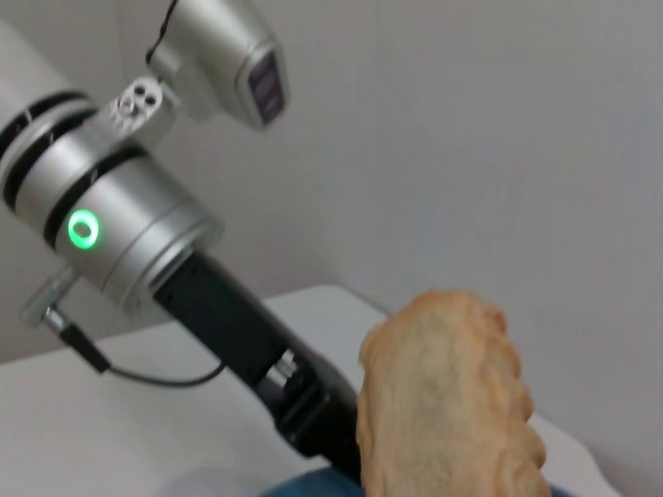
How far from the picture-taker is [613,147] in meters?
0.44

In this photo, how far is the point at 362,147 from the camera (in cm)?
69.7

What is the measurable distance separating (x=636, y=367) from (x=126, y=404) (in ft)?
1.39

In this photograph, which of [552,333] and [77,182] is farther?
[552,333]

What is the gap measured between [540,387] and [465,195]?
180mm

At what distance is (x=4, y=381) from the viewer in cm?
61.2

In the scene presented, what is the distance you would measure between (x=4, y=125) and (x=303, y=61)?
484 millimetres

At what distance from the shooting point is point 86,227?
1.009ft

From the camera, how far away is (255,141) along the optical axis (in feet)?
2.92

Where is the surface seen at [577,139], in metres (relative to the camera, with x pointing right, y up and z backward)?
(0.175, 0.081, -0.462)

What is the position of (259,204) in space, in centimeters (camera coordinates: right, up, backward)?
(-11.7, 6.8, -93.1)

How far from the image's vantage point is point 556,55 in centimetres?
46.4

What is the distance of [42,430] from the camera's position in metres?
0.54

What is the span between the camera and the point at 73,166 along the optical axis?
1.009 ft

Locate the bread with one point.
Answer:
(445, 398)

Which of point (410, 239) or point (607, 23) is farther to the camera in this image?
point (410, 239)

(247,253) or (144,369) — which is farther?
(247,253)

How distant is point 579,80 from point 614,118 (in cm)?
4.0
